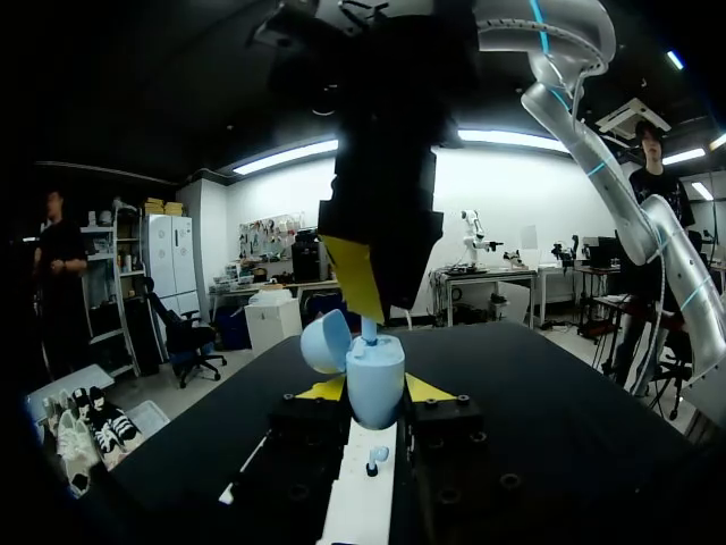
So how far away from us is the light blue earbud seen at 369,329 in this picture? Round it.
12 centimetres
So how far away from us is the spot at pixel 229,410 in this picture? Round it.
29 centimetres
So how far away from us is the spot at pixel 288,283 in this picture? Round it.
296 centimetres
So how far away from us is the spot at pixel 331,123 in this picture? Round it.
261 centimetres
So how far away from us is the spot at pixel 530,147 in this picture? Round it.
270 centimetres
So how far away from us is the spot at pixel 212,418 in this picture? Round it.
26 centimetres
